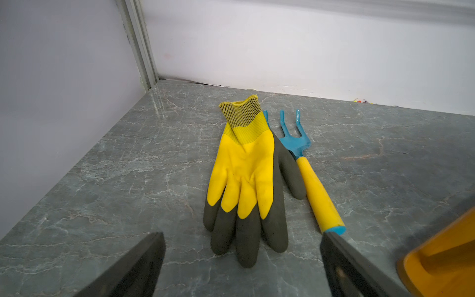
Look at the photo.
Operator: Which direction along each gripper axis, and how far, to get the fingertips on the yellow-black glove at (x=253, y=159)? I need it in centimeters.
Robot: 1.9 centimeters to the right / 3.1 centimeters down / 13.6 centimeters forward
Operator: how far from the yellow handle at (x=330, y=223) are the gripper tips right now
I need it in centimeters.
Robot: Approximately 13.1 centimeters
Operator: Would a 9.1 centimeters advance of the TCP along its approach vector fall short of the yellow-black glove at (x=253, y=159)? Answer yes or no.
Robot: Yes
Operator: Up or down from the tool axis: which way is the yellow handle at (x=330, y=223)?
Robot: Down
